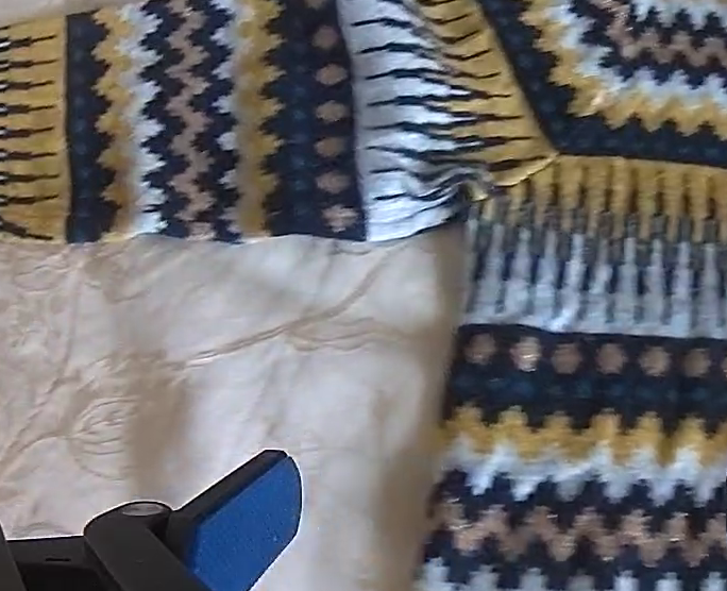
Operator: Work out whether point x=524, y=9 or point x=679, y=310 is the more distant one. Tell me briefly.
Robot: Between point x=524, y=9 and point x=679, y=310, the greater distance from the camera belongs to point x=524, y=9.
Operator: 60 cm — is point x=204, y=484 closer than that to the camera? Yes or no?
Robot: Yes
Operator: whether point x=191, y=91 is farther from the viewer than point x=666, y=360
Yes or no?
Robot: Yes
